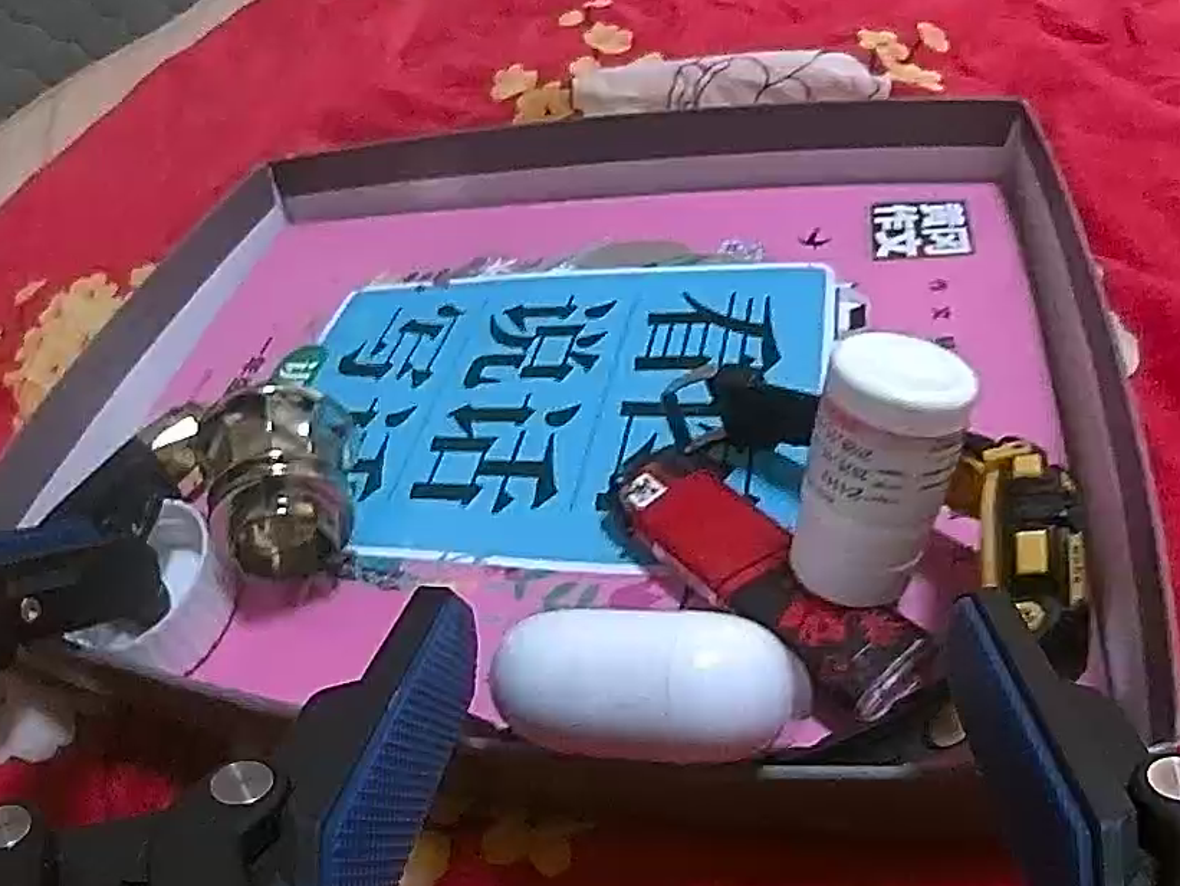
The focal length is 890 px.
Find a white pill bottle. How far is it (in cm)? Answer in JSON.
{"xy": [878, 476], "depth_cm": 15.1}
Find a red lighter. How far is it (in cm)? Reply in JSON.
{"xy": [707, 527], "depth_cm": 18.4}
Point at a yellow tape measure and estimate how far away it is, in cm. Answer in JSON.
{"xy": [1022, 519], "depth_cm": 13.4}
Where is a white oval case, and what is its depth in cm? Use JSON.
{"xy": [648, 686], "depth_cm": 11.1}
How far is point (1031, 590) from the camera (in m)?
0.130
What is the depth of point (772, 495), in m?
0.203
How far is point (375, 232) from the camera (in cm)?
32.9
